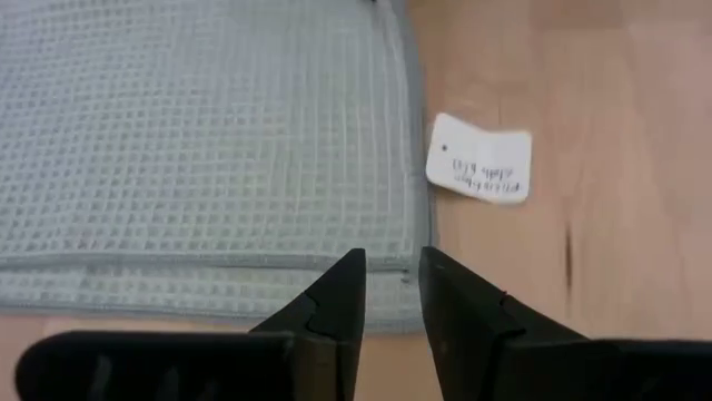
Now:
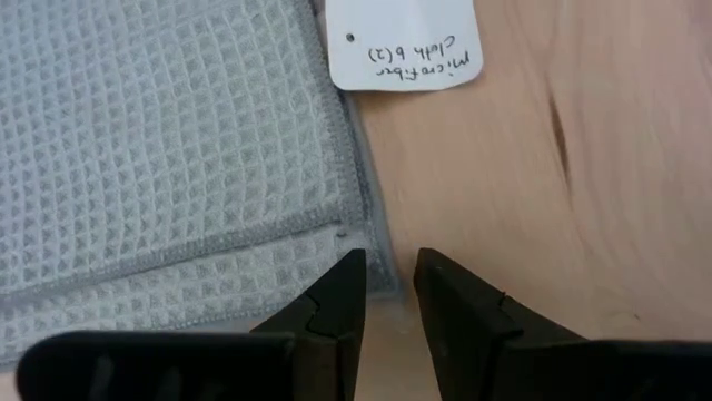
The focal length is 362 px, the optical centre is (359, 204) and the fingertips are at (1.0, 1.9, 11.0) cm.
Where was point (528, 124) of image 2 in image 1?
[550, 245]
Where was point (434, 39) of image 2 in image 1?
[498, 167]
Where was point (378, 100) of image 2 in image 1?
[450, 196]
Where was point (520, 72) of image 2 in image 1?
[550, 208]
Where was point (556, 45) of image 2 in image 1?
[578, 197]
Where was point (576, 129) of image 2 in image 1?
[579, 258]
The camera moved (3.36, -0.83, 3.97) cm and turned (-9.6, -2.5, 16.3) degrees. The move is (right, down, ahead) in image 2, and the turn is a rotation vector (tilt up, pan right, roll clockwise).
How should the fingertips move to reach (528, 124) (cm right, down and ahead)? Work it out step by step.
In image 1: (550, 245)
Lens distortion: small
Corrected for the turn = (550, 245) rotated by (9.6, 2.5, -16.3) degrees = (567, 126)
Shift in x = 567 - 528 = 39 px
Pixels from centre = 567 - 359 = 208 px
Depth = (focal length × move right - pixels from centre × move ahead) / shift = (362 × 3.36 - 208 × 3.97) / 39 = (1216.32 - 825.76) / 39 = 390.56 / 39 = 10.0 cm
Right of the camera = (x - centre x) × depth / focal length = (528 - 359) × 10.0 / 362 = 4.7 cm
Down from the camera = (y - centre y) × depth / focal length = (124 - 204) × 10.0 / 362 = -2.2 cm
From the fingertips = (right, down, depth) - fingertips = (4.7, -2.2, 10.0) - (1.0, 1.9, 11.0) = (3.7, -4.1, -1.0) cm
Would closing now pinch that exact spot? no
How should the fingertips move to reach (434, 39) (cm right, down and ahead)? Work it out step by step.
In image 1: (498, 167)
Lens distortion: small
Corrected for the turn = (498, 167) rotated by (9.6, 2.5, -16.3) degrees = (497, 61)
Shift in x = 497 - 434 = 63 px
Pixels from centre = 497 - 359 = 138 px
Depth = (focal length × move right - pixels from centre × move ahead) / shift = (362 × 3.36 - 138 × 3.97) / 63 = (1216.32 - 547.86) / 63 = 668.46 / 63 = 10.6 cm
Right of the camera = (x - centre x) × depth / focal length = (434 - 359) × 10.6 / 362 = 2.2 cm
Down from the camera = (y - centre y) × depth / focal length = (39 - 204) × 10.6 / 362 = -4.8 cm
From the fingertips = (right, down, depth) - fingertips = (2.2, -4.8, 10.6) - (1.0, 1.9, 11.0) = (1.2, -6.7, -0.4) cm
Would closing now pinch that exact spot? no
